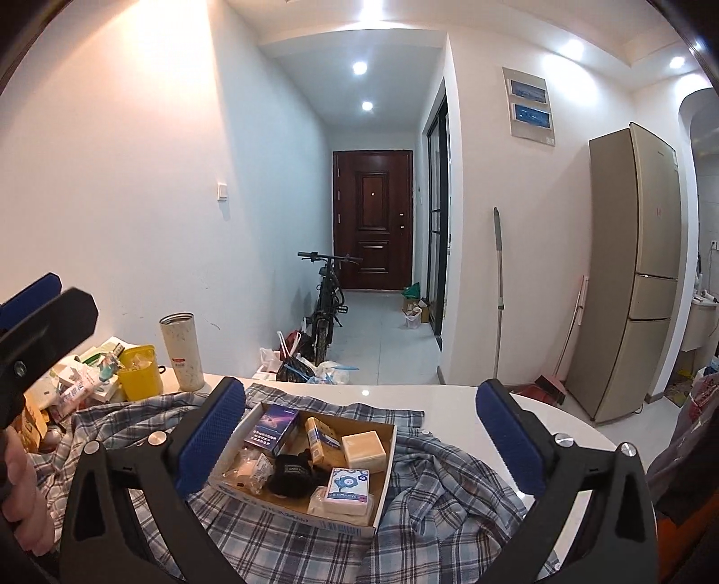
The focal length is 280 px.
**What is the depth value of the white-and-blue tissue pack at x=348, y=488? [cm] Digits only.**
27.9

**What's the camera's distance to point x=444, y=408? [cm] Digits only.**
50.0

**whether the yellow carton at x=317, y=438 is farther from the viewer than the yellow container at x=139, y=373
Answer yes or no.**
No

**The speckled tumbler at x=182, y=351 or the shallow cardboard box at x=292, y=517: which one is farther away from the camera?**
speckled tumbler

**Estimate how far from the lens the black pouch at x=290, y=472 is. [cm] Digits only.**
30.6

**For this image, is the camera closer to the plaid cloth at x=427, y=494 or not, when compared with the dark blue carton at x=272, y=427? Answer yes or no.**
Yes

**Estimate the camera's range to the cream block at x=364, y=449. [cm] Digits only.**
34.0

